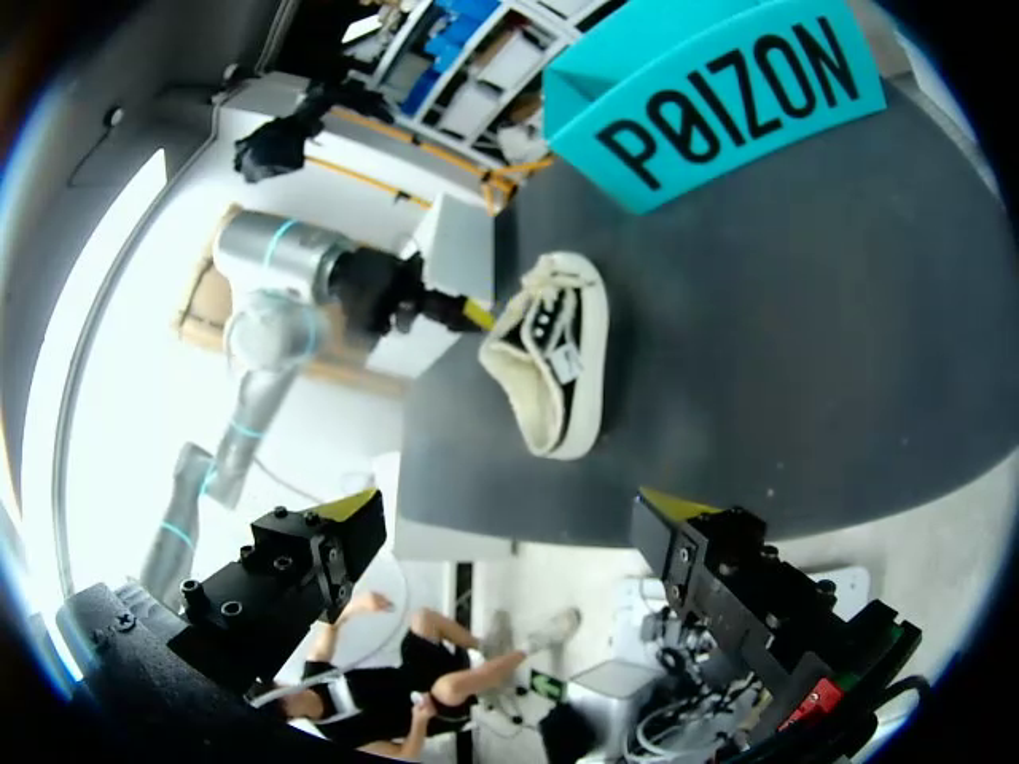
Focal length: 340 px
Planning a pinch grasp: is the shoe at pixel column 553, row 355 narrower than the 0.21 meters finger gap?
yes
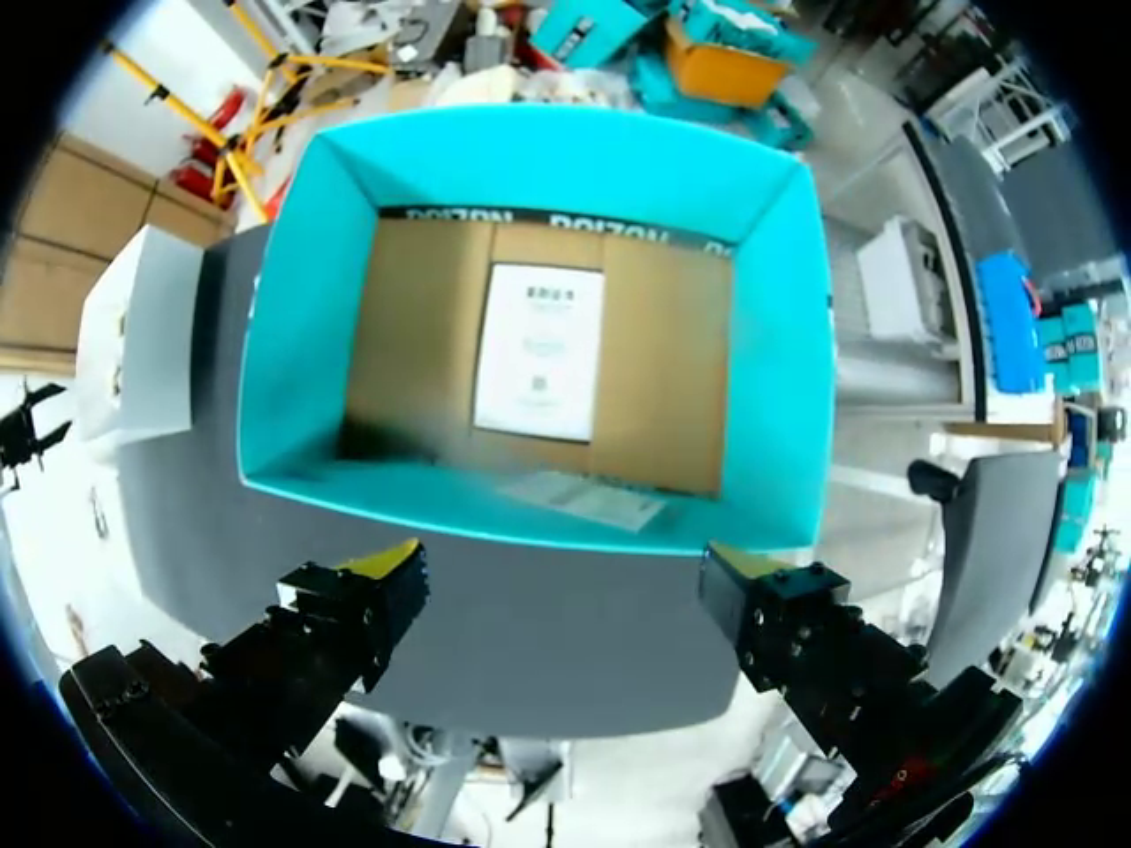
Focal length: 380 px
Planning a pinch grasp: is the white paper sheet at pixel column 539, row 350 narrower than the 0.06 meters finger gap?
no
